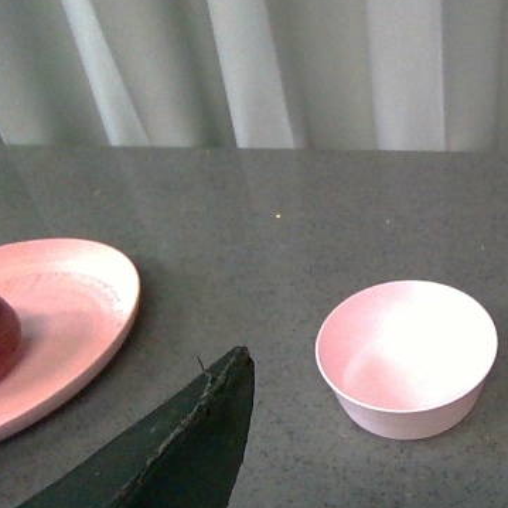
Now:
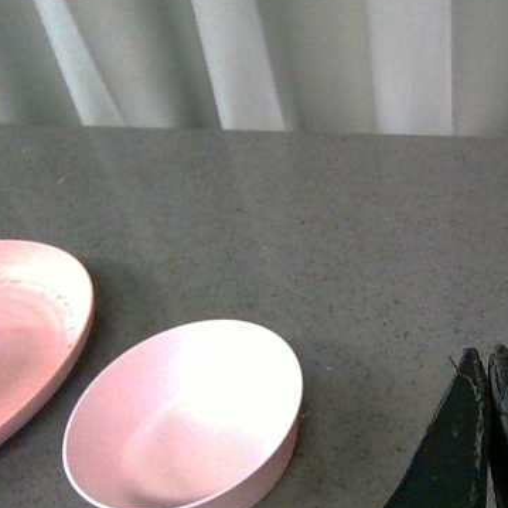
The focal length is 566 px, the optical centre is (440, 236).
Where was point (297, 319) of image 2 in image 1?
[313, 302]
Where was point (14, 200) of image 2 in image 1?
[56, 209]
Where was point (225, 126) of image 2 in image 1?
[241, 145]
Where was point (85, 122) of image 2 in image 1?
[113, 142]
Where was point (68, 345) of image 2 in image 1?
[118, 324]
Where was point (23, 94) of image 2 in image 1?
[57, 118]
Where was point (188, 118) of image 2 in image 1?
[207, 137]
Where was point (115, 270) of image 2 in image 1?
[151, 266]
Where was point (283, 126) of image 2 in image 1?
[293, 144]
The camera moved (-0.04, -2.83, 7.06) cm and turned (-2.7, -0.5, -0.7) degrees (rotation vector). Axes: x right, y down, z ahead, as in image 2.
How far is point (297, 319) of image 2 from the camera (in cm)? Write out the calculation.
Same point in image 1: (313, 302)
Lens distortion: small
Without the rotation = (313, 302) rotated by (2.7, 0.5, 0.7) degrees = (318, 273)
Parallax in y = 273 - 319 = -46 px
Pixels from centre = 273 - 236 = 37 px
Depth = (focal length · move down - pixels from centre · move ahead) / parallax = (566 · (-2.83) - 37 · 7.06) / (-46) = (-1601.78 - 261.22) / (-46) = -1863 / (-46) = 40.5 cm
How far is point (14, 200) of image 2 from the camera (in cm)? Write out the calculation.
Same point in image 1: (56, 209)
Lens distortion: too large to triangulate
Estimated depth ≈ 54.2 cm
